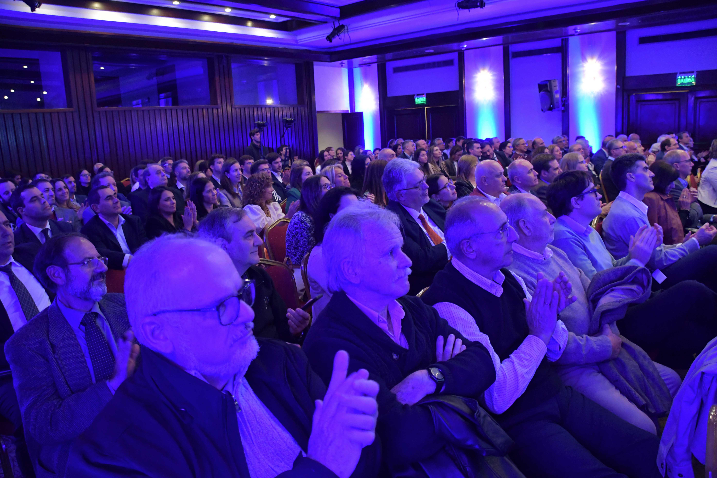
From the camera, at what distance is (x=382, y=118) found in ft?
50.2

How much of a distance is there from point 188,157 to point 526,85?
8.29 metres

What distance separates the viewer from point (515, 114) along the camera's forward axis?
13281 millimetres

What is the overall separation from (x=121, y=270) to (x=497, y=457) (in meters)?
2.76

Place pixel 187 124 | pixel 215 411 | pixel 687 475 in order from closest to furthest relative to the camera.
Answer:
pixel 215 411, pixel 687 475, pixel 187 124

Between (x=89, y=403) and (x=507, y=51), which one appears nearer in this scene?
(x=89, y=403)

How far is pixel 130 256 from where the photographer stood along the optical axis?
361 centimetres

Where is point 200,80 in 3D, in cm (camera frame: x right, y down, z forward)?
(-352, -353, 1168)

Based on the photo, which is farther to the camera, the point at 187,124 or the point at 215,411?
the point at 187,124

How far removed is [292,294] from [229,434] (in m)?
1.61

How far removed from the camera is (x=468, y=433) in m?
1.32

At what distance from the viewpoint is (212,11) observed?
387 inches

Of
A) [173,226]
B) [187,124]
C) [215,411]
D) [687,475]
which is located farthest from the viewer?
[187,124]

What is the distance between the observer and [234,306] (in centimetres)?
117

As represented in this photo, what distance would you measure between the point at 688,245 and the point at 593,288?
1078mm

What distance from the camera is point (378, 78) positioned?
15.1 metres

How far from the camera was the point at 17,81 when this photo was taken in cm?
920

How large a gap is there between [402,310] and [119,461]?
87 cm

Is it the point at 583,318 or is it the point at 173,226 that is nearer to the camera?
the point at 583,318

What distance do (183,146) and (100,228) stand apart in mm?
7695

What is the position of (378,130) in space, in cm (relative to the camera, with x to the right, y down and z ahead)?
(58, -321, 1548)

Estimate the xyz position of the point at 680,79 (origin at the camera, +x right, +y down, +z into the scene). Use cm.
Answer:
(686, -340, 1113)

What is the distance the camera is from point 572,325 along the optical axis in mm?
2299
